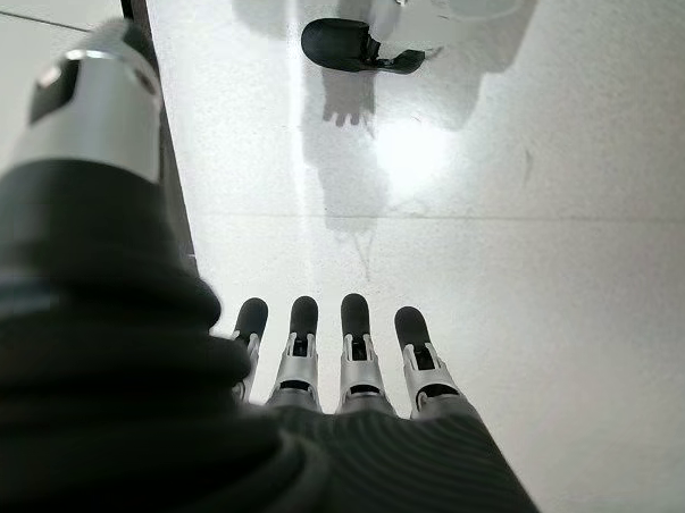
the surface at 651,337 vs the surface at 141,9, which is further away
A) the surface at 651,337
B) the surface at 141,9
A) the surface at 651,337
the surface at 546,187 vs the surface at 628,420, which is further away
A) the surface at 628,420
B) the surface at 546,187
A) the surface at 628,420
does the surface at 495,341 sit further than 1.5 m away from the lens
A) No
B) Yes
A) No
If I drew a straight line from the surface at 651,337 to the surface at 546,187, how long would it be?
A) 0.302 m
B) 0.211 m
A) 0.302 m
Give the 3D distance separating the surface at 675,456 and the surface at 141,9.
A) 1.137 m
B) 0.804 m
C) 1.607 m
A) 1.137 m
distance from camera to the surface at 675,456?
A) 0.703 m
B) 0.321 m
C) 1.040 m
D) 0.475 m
A) 0.703 m
